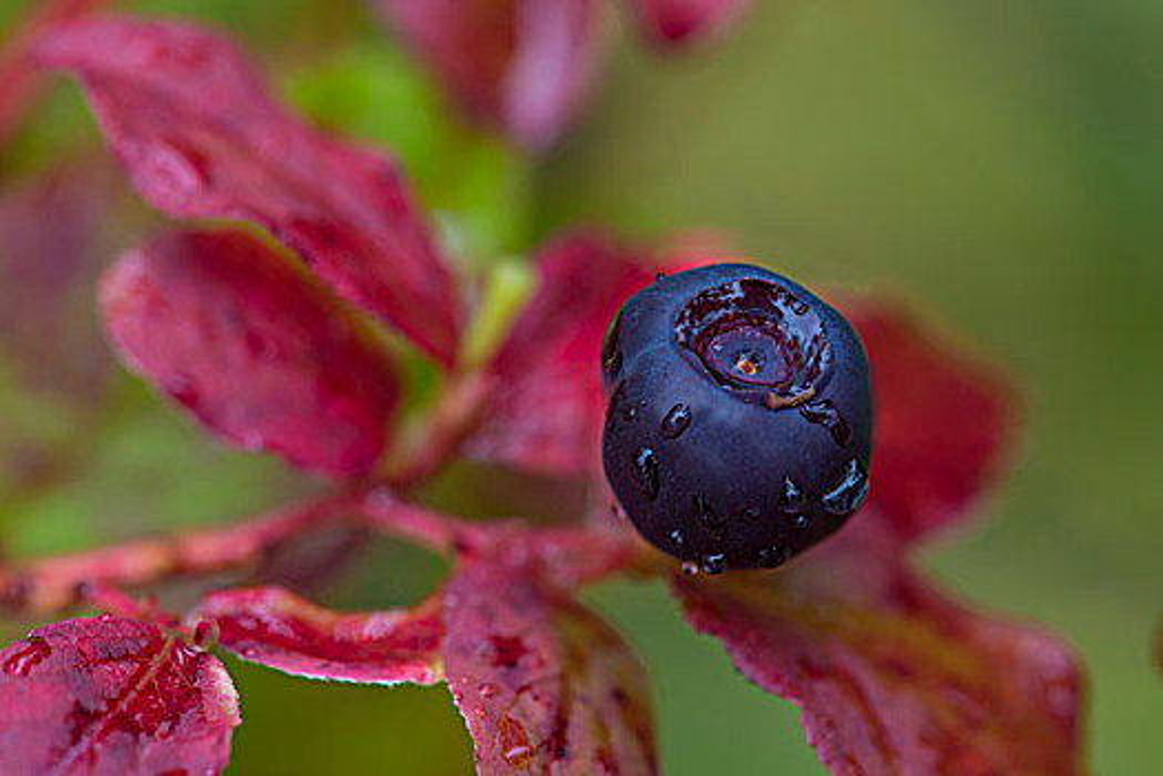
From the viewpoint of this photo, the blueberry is 55 millimetres away.
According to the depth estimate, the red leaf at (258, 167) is 66 millimetres from the camera.
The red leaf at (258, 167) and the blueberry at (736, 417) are 20 millimetres apart.
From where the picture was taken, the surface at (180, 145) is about 64 millimetres away.
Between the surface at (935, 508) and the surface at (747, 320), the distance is 20 millimetres.
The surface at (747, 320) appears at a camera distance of 57 millimetres.
